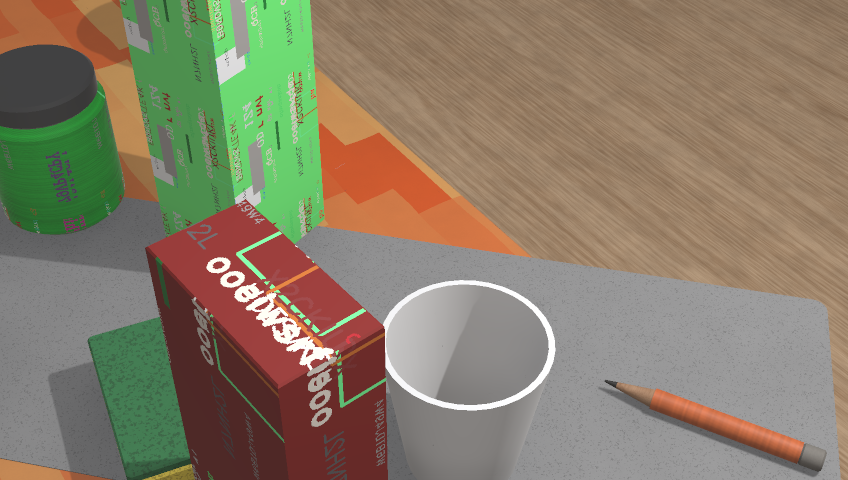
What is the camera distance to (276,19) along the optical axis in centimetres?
57.8

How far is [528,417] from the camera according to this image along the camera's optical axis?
1.685 ft

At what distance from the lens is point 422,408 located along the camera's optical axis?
1.617 ft

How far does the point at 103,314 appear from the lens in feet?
2.090

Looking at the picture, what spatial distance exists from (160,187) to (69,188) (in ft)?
0.183

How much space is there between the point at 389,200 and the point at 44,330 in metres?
0.223

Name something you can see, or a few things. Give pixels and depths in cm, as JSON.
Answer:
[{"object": "marker", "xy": [727, 425], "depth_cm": 56.9}, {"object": "jar", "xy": [55, 142], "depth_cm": 63.6}]

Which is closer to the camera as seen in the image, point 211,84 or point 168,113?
point 211,84

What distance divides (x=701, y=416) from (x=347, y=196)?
0.267m

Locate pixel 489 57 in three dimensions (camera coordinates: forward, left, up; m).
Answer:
(2.205, -0.129, 0.360)

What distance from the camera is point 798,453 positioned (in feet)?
1.828

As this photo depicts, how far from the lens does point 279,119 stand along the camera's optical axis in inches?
24.26

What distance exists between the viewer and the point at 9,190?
66.2 cm

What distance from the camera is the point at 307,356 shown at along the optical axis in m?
0.367

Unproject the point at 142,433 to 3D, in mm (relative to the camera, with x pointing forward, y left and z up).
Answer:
(536, 135, -93)

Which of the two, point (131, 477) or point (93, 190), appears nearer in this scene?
point (131, 477)

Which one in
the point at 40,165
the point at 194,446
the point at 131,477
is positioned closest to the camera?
the point at 194,446

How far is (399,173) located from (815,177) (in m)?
1.387
